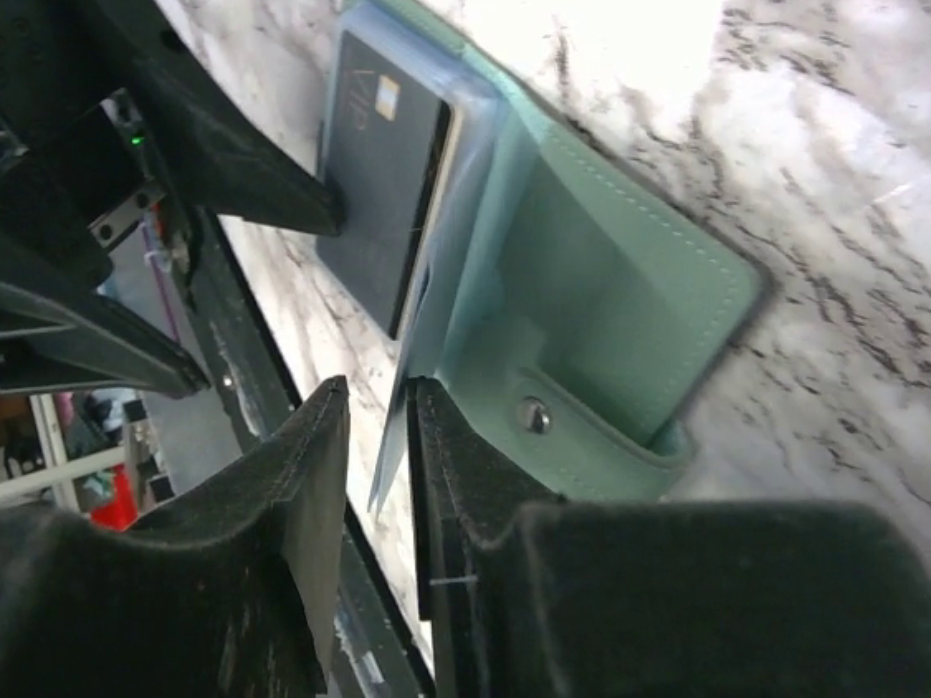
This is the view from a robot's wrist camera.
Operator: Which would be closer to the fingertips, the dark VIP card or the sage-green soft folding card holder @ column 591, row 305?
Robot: the sage-green soft folding card holder
